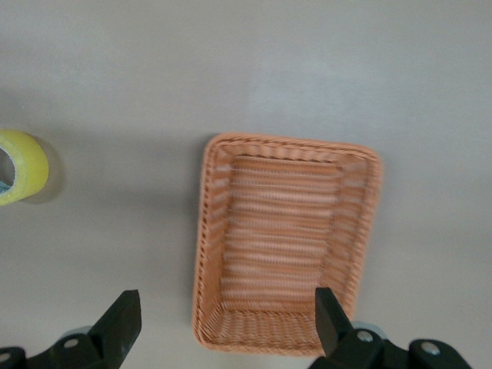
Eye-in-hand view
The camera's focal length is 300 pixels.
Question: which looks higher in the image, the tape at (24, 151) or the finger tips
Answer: the tape at (24, 151)

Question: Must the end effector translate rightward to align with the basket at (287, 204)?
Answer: yes

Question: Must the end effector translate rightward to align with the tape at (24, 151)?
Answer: no

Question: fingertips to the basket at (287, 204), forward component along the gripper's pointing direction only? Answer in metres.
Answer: 0.311

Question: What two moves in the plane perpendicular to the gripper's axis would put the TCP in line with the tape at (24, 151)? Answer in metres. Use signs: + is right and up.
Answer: [-0.306, 0.078]

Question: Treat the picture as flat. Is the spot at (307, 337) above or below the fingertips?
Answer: below

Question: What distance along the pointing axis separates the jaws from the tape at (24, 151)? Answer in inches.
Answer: 10.7

